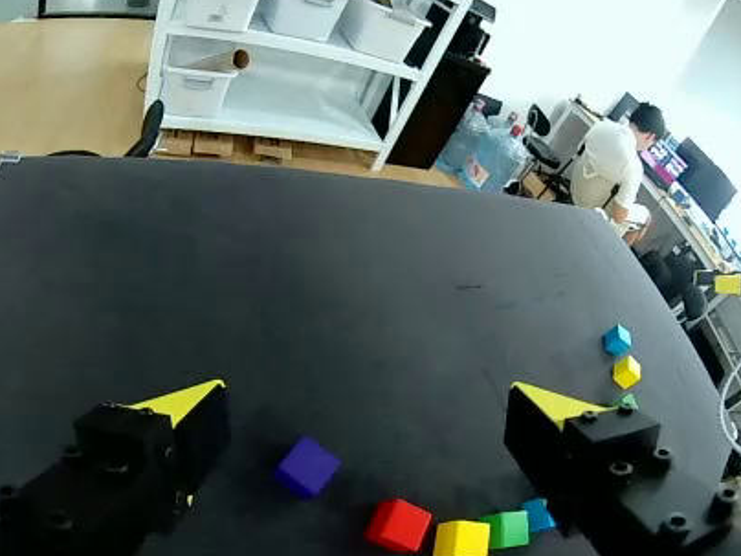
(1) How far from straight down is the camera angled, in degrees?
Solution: 46
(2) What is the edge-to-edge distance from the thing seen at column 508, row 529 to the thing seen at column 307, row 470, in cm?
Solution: 13.3
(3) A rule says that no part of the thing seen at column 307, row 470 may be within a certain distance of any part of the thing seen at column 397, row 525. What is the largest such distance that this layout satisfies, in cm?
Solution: 4.3
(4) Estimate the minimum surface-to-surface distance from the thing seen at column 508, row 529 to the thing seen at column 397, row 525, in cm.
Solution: 6.0
